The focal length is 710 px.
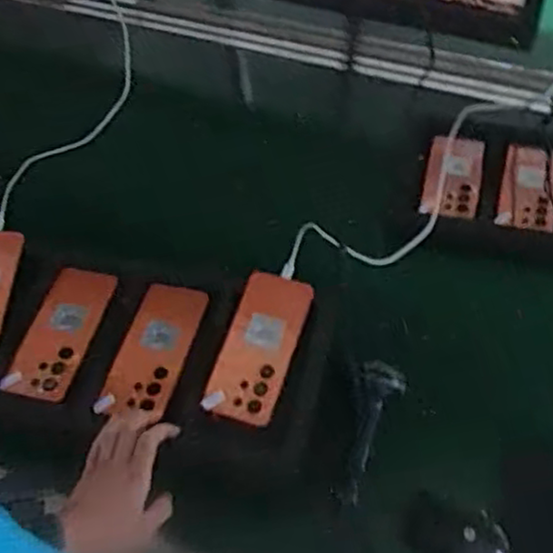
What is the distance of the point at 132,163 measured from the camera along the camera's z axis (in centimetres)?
113.8

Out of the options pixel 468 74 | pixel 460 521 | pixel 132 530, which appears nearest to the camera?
pixel 132 530

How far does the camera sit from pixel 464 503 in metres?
0.74

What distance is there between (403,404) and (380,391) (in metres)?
0.03

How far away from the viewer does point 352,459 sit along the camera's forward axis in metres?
0.75

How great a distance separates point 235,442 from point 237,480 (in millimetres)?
39

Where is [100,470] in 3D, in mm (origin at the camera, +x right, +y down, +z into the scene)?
(-168, 185, 687)

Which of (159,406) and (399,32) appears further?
(399,32)

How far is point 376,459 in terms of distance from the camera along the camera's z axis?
0.76 meters

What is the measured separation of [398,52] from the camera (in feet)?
3.88

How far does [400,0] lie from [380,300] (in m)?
0.35

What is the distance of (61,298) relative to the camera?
856 millimetres

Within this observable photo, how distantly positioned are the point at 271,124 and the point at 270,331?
52.3 centimetres

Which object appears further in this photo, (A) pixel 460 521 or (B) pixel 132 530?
(A) pixel 460 521

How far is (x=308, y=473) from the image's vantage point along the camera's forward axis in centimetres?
74.6

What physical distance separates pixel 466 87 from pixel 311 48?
0.28 meters

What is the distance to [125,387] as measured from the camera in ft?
2.57

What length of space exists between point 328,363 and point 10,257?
1.348 ft

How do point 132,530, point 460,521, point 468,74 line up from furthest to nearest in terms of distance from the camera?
point 468,74
point 460,521
point 132,530

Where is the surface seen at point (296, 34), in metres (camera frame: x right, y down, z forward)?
(0.035, -0.421, 1.215)

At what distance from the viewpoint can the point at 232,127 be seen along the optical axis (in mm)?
1220

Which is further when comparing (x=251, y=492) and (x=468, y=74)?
(x=468, y=74)

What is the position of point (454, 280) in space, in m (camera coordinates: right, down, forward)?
(0.216, 0.004, 0.849)
